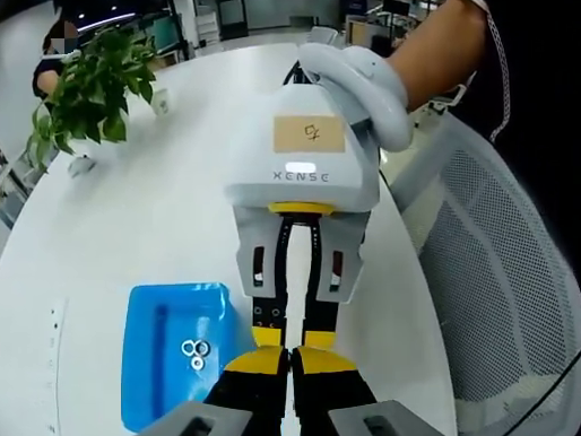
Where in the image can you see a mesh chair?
[487,261]

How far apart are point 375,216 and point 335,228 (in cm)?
21.0

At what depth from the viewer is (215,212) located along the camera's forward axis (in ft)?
1.159

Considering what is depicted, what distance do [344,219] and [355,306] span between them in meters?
0.152

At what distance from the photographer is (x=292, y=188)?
0.278ft

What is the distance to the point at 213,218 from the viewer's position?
346mm

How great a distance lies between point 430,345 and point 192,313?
0.938 ft

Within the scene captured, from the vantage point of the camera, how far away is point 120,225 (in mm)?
353

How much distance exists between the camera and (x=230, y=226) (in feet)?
1.100

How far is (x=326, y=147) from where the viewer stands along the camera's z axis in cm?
8.2

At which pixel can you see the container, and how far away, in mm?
(154,352), 215 mm

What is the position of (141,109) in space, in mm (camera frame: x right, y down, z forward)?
(-567, -436, 723)

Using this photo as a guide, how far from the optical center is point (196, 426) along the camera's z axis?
0.042m

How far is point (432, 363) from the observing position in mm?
199

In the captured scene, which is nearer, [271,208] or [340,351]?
[271,208]

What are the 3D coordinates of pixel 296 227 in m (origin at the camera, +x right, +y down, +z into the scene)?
(0.009, 0.013, 0.329)

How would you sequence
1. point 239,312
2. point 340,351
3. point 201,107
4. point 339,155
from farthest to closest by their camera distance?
point 201,107 > point 239,312 > point 340,351 > point 339,155

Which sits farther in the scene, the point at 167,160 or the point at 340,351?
the point at 167,160

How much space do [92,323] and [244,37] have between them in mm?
6651
